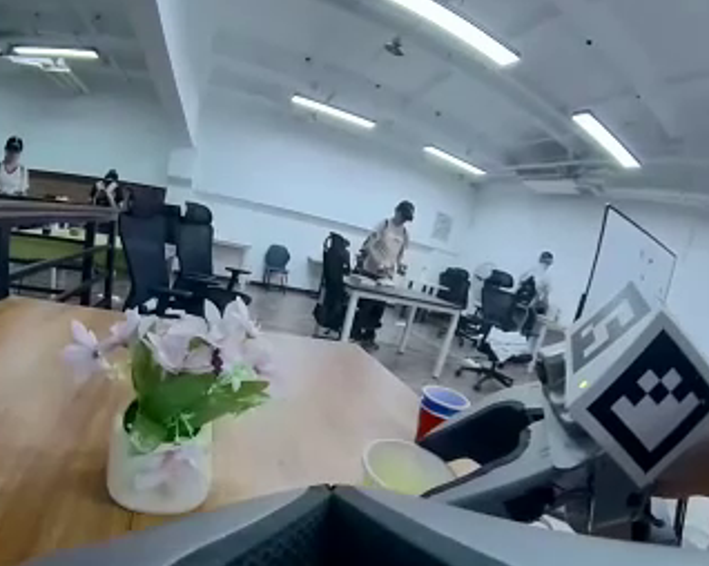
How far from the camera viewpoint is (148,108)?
457.8cm

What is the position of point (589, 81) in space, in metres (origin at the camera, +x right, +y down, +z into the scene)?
(2.676, -2.344, 3.231)

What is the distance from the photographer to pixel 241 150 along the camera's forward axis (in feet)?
17.54

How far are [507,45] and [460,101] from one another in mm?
2351

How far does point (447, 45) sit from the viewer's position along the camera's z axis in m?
3.31

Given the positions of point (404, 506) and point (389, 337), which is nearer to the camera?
point (404, 506)

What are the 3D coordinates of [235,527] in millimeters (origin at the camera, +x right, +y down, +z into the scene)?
(-29, 60, 67)

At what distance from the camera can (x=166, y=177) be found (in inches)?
192.32

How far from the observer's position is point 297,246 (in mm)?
5908

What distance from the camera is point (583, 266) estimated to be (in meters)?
4.73

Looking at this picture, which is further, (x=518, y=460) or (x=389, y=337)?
(x=389, y=337)

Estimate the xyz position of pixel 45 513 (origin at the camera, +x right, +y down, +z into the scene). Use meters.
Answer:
(-0.270, 0.196, 0.182)

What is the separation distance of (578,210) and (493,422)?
239.48 inches

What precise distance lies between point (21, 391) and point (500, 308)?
3780 millimetres

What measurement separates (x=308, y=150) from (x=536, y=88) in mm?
3628

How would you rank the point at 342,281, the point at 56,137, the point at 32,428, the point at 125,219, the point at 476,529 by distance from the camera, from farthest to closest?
the point at 56,137, the point at 342,281, the point at 125,219, the point at 32,428, the point at 476,529

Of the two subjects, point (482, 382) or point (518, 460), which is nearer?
point (518, 460)

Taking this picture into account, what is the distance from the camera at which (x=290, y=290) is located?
5927mm

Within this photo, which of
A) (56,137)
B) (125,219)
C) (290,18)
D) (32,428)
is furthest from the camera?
(56,137)

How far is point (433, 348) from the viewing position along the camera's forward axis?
14.710 ft

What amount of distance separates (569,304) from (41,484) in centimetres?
573.6

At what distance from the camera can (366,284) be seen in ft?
10.05

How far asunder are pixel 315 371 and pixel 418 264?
5810 millimetres
